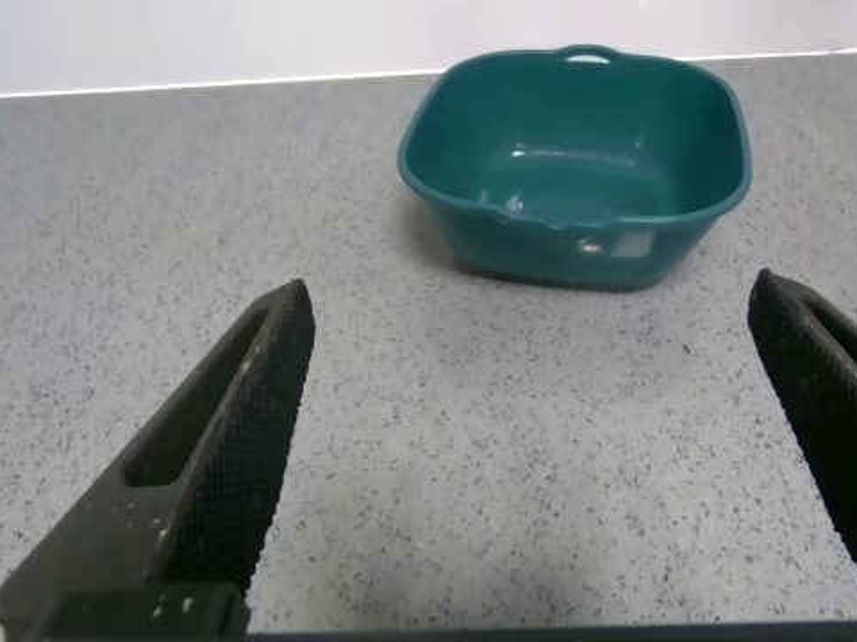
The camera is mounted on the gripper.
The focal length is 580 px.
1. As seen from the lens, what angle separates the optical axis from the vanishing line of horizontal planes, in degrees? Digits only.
46
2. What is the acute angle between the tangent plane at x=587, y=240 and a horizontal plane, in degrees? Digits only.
75
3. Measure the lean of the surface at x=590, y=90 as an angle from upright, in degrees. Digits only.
8
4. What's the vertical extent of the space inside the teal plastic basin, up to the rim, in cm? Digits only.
8.1
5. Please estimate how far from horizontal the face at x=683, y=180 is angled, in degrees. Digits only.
63
